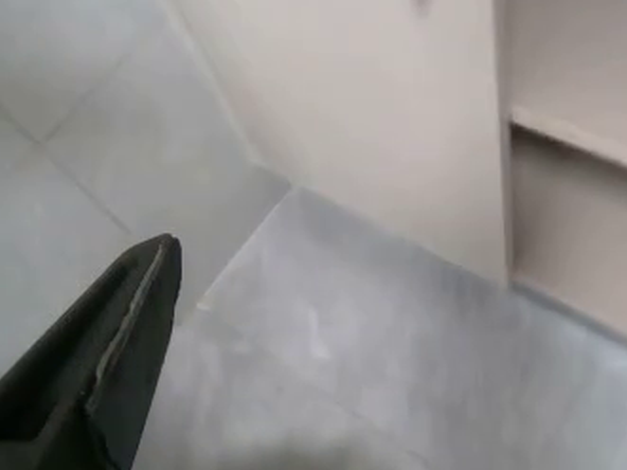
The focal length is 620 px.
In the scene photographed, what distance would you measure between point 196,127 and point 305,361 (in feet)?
1.196

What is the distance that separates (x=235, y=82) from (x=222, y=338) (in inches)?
15.88

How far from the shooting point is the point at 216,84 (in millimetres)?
824

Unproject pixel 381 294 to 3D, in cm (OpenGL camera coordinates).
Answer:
(10.5, -9.1, -93.8)

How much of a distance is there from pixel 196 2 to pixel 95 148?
20.9 centimetres

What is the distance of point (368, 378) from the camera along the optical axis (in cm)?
87.8

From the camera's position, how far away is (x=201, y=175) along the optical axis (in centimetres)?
90.4

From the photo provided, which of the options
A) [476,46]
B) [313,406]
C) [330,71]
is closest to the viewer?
[476,46]

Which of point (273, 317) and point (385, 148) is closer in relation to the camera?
point (385, 148)

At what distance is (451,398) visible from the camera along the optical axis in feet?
2.714

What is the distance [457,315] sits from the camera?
88.6 centimetres

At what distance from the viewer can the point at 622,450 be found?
2.400 ft

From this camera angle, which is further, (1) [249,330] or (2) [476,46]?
(1) [249,330]

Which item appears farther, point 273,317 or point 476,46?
point 273,317

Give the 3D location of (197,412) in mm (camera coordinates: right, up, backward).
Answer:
(-170, -264, -932)

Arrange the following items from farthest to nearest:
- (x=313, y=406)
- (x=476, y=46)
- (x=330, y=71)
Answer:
(x=313, y=406), (x=330, y=71), (x=476, y=46)

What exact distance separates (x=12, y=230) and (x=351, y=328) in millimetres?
460

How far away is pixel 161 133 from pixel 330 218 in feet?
1.046

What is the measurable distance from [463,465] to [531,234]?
31.2 cm

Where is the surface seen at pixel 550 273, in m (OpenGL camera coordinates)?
(0.278, -0.045, -0.706)

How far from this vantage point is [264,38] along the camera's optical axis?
2.129ft

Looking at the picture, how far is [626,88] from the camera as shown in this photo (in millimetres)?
475

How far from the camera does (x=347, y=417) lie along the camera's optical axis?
2.815 feet
